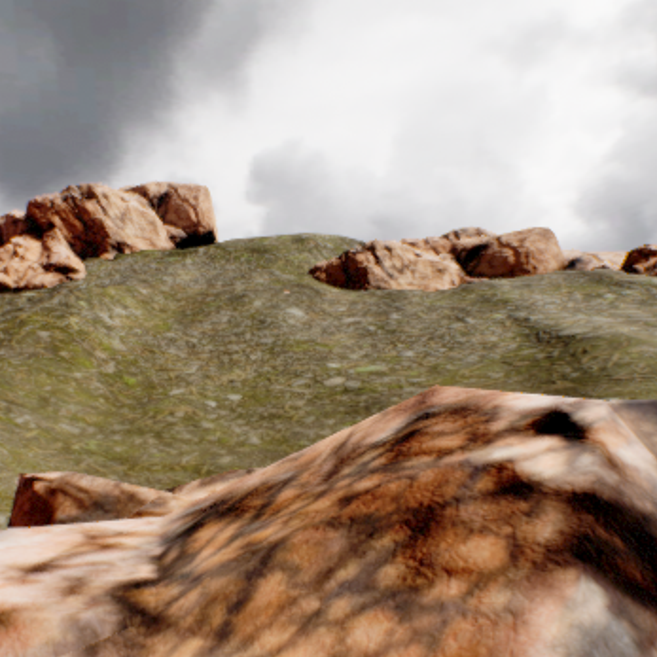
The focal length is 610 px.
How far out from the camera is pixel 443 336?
41114 mm

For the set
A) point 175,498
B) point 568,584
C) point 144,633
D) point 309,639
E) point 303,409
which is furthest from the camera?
point 303,409

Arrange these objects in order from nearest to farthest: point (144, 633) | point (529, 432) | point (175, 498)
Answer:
point (144, 633) < point (529, 432) < point (175, 498)

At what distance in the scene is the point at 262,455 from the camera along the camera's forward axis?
24.6 metres

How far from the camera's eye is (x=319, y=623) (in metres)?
2.78

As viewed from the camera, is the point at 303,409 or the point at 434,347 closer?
the point at 303,409

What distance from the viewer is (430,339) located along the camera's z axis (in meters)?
40.9

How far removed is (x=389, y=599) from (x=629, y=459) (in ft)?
5.29

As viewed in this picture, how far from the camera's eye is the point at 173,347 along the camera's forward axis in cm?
4202

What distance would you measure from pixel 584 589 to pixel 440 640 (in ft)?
2.05

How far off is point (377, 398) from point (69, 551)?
26.4m

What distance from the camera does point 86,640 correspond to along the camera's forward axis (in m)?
3.17

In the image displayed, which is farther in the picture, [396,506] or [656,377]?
[656,377]

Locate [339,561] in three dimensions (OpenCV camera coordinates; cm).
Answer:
(5, 125, 313)

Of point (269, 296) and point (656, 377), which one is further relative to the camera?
point (269, 296)

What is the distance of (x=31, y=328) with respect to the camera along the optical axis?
38.0 m

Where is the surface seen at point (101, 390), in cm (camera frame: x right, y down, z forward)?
(-1259, 350, 3205)

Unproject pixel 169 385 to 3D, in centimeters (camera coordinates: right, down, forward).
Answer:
(-945, 344, 3472)

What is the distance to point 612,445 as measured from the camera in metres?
3.48

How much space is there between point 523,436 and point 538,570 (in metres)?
1.16

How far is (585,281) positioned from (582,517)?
5296 centimetres

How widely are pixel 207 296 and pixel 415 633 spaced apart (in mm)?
58301

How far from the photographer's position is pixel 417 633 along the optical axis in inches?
99.1
